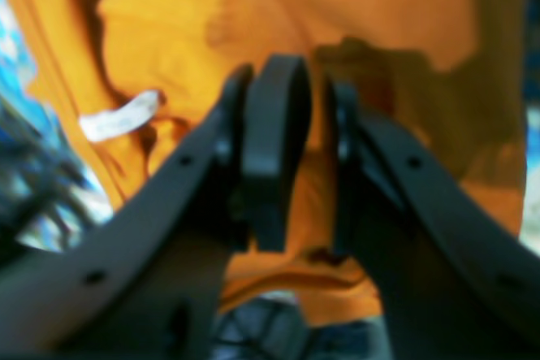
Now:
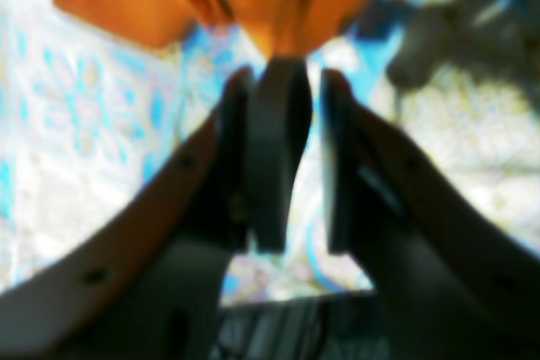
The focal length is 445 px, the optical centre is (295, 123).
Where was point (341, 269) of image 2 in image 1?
hidden
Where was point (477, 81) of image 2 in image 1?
out of view
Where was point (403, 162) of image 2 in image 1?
on the gripper
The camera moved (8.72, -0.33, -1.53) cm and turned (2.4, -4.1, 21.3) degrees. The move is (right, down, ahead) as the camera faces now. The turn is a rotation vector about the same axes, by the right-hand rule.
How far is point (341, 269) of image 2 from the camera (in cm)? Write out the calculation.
In image 1: hidden, so can't triangulate
Estimated depth ≈ 24.5 cm
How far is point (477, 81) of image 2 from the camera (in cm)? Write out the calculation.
In image 1: out of view, so can't triangulate
Estimated depth ≈ 18.3 cm
